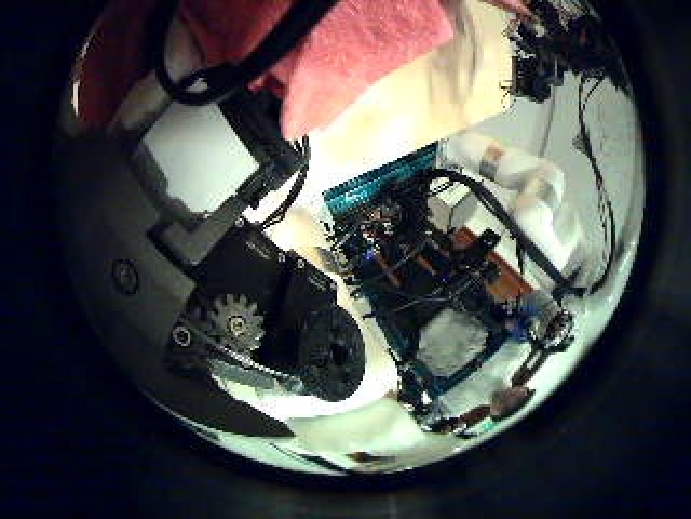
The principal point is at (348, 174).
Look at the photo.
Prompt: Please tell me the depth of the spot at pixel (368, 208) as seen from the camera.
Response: 41cm

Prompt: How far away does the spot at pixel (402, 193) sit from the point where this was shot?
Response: 42cm

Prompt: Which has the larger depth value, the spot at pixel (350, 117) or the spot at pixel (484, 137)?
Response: The spot at pixel (484, 137)

